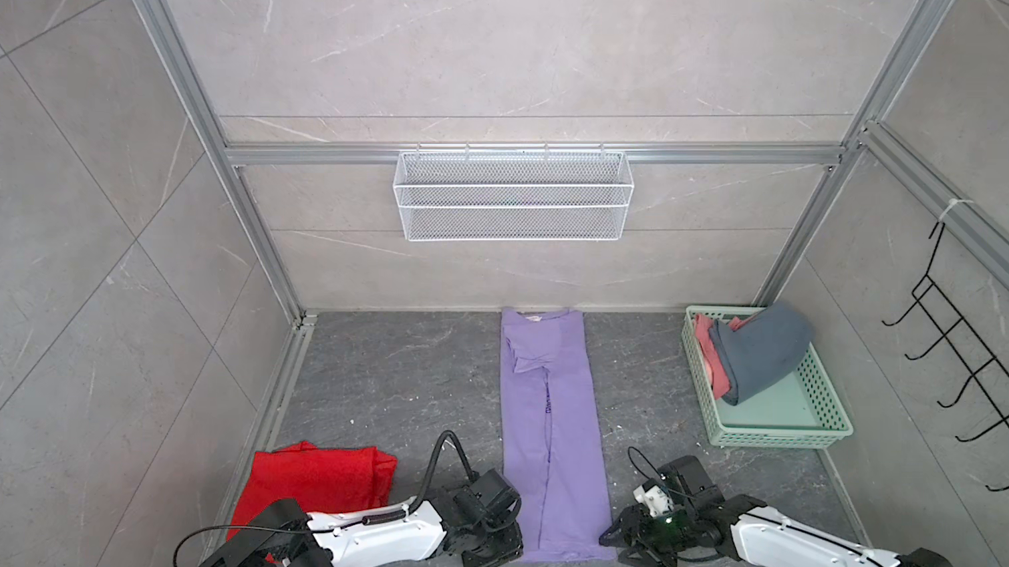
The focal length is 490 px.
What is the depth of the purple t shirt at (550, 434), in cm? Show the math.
True size: about 19.7 cm
Edge pixels: (503, 439), (598, 429)
Size in pixels = sqrt((598 - 503)^2 + (439 - 429)^2) = 96 px
Distance from the camera = focal length * true size / size in pixels = 490 * 19.7 / 96 = 100.6 cm
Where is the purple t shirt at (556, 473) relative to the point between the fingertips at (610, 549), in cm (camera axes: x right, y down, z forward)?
-8.3, -10.8, 9.7
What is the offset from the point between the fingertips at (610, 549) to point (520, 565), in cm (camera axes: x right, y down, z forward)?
-15.5, 2.9, 0.2
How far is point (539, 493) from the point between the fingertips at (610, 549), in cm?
15.8
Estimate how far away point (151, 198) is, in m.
0.78
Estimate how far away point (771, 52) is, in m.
0.81
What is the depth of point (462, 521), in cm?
63.1
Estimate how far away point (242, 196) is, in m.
0.98
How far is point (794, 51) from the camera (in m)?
0.81
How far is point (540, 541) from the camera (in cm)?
85.7
